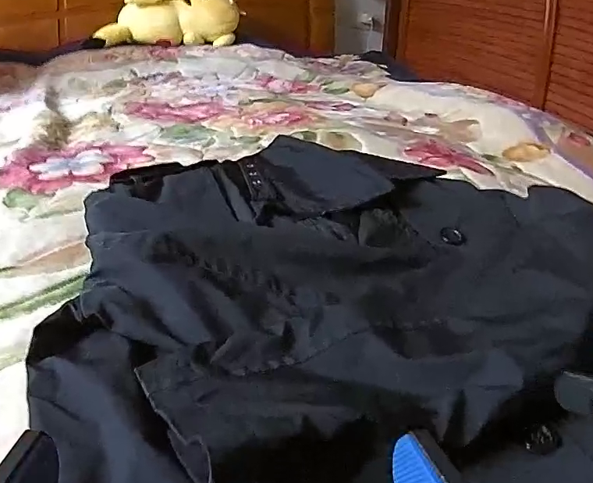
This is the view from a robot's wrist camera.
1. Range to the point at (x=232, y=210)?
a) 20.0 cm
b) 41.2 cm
b) 41.2 cm
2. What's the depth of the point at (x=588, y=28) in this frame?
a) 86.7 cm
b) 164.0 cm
a) 86.7 cm
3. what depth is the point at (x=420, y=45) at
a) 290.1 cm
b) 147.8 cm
b) 147.8 cm
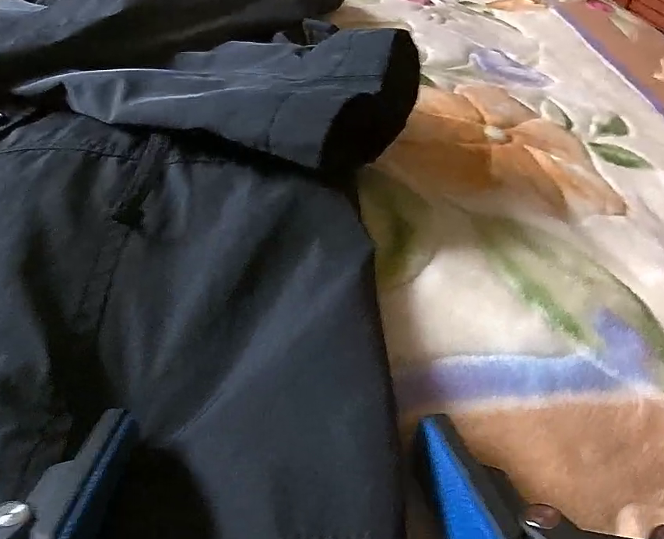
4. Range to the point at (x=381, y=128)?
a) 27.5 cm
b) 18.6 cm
b) 18.6 cm
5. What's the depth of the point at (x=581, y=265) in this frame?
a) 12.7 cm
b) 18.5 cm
b) 18.5 cm
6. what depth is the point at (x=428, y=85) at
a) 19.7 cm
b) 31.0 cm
b) 31.0 cm
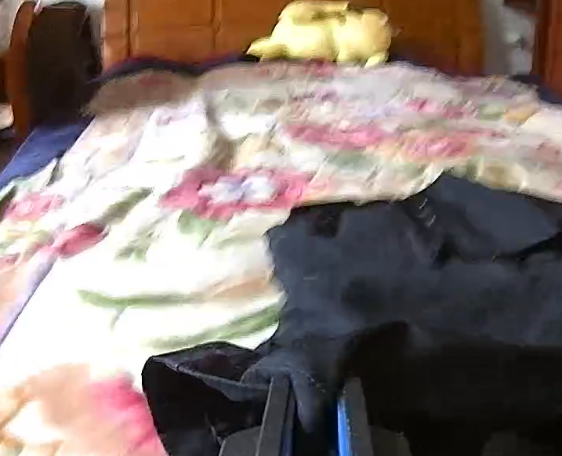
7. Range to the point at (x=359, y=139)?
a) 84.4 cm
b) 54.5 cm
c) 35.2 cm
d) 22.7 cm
a) 84.4 cm
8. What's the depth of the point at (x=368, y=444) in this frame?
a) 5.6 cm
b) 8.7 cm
b) 8.7 cm
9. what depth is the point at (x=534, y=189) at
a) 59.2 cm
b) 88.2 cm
a) 59.2 cm
